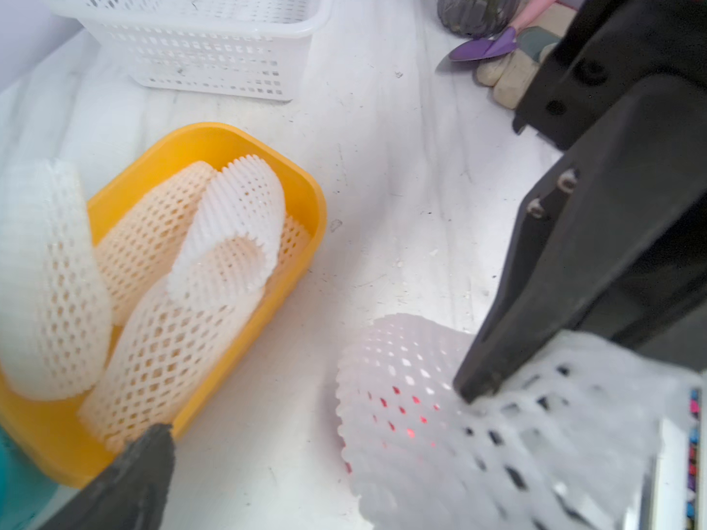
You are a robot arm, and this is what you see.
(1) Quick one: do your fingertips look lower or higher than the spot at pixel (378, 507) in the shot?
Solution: higher
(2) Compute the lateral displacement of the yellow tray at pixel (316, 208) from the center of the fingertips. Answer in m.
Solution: left 0.004 metres
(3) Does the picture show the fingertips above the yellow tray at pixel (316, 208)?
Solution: no
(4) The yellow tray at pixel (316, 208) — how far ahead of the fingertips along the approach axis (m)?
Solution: 0.186 metres
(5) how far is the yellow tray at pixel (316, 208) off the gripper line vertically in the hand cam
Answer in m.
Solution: up 0.004 metres
